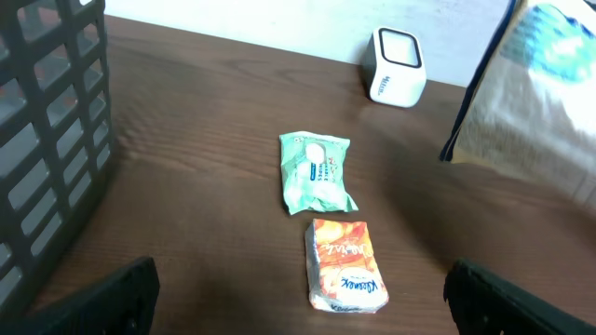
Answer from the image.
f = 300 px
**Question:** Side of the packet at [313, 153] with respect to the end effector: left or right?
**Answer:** right

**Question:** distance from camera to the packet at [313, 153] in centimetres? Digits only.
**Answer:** 31.7

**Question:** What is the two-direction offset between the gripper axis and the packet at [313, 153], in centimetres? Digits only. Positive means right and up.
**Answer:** 1.4, -5.3

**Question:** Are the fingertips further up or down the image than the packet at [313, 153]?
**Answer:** down

